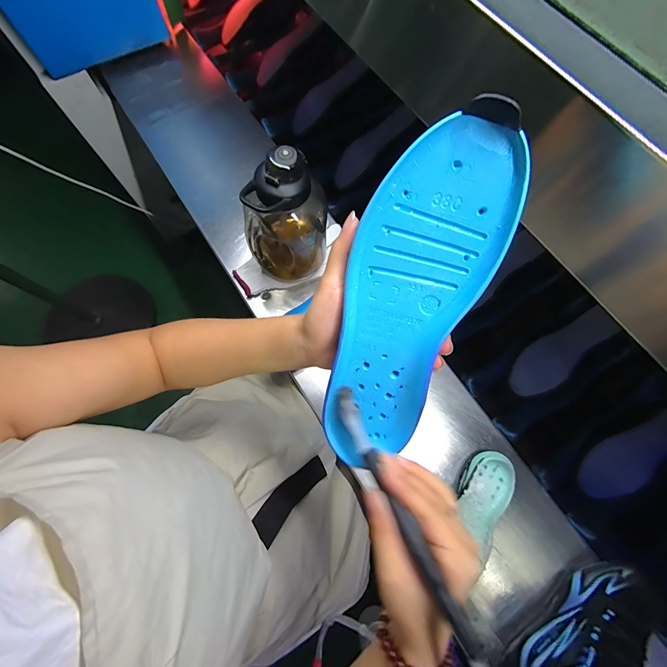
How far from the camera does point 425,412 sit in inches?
21.67

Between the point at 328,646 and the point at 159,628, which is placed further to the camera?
the point at 328,646

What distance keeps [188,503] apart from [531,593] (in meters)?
0.558

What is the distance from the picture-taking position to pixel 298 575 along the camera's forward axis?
38.6cm

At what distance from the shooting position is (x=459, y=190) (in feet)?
0.670

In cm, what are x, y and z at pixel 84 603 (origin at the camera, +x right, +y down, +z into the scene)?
(-10.4, 11.3, 13.4)

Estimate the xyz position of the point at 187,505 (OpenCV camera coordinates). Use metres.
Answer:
(-0.101, 0.119, 0.222)

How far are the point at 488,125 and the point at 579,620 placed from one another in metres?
0.605

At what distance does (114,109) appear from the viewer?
0.758 m

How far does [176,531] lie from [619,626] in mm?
567

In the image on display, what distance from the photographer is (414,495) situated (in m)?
0.221

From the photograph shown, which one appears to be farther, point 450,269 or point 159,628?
point 450,269

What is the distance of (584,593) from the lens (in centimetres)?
44.9

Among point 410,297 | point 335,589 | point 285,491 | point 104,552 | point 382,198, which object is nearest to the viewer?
point 104,552

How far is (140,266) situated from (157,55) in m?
0.747

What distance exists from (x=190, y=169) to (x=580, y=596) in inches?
38.36

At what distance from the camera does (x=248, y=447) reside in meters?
0.413

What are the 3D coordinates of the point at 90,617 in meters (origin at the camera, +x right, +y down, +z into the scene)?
(-0.102, 0.119, 0.134)

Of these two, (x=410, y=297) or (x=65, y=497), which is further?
(x=410, y=297)

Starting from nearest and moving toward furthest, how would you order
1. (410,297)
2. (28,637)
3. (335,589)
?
1. (28,637)
2. (410,297)
3. (335,589)

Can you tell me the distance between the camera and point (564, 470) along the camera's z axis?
568mm

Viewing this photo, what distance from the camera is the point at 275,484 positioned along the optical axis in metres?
0.395

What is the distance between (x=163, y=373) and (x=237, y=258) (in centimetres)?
34.6
